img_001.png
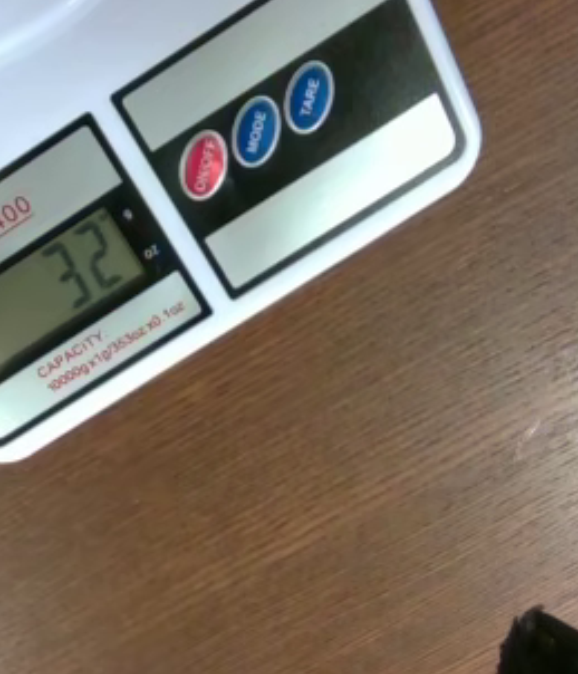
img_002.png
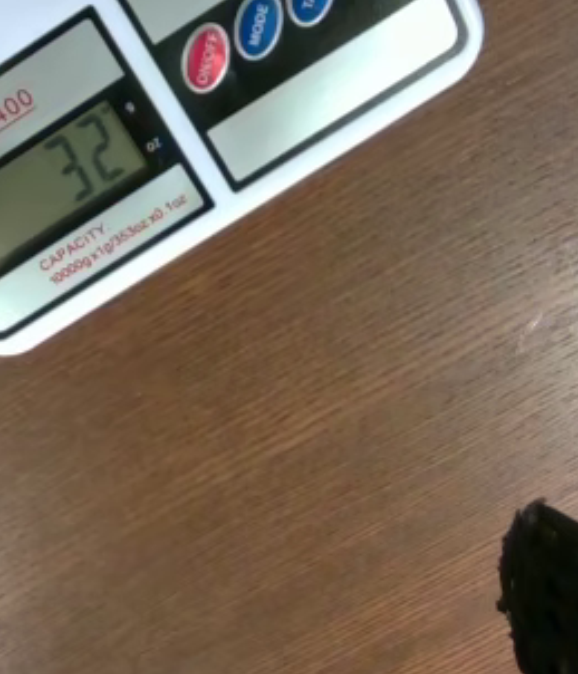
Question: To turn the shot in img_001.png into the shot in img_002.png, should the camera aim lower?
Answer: yes

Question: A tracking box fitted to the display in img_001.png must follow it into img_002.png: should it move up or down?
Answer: up

